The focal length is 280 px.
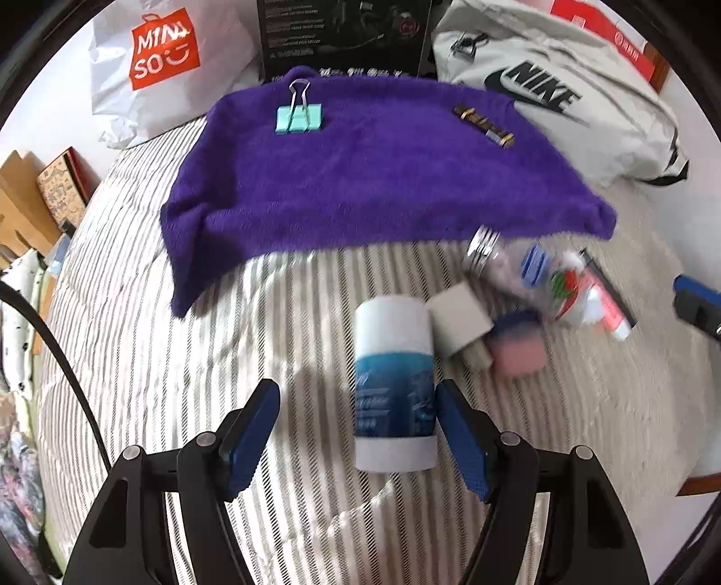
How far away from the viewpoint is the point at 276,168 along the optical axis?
194 mm

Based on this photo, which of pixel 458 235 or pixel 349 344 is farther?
pixel 458 235

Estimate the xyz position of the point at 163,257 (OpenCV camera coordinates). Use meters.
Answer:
(-0.144, -0.041, 0.168)

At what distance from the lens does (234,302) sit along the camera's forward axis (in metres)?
0.15

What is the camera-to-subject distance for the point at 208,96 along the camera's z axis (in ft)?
0.73

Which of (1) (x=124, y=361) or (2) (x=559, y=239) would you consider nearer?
(1) (x=124, y=361)

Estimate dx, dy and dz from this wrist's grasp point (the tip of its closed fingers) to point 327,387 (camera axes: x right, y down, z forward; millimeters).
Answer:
(-15, 4, 7)

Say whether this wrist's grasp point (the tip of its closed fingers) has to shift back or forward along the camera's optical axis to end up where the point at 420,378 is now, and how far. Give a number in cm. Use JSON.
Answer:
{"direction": "back", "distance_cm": 2.3}

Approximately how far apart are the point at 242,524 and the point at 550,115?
47.3 centimetres

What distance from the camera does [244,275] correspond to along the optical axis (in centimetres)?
16.2

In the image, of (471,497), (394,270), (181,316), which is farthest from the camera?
(394,270)

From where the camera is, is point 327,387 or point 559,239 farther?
point 559,239

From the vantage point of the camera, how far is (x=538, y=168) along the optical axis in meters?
0.21

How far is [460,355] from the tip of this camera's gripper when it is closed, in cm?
6.1

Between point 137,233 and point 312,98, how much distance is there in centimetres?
22.1

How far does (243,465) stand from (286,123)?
0.871 ft

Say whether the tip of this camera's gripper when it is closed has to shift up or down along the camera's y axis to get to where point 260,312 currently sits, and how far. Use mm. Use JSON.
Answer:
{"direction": "up", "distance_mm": 34}

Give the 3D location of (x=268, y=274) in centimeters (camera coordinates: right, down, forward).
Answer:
(-5.4, -2.3, 16.2)

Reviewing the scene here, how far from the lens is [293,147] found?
0.20 metres

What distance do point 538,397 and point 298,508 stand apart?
149mm

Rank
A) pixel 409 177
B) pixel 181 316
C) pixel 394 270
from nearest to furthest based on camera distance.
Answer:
pixel 181 316, pixel 394 270, pixel 409 177

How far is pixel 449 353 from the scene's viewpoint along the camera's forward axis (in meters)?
0.13

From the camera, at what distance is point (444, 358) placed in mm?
145

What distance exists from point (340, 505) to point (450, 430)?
0.07 metres

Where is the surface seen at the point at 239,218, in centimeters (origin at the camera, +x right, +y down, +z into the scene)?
(-6.3, -5.1, 13.5)

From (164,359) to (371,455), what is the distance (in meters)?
0.13

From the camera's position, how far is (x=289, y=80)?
20.6 cm
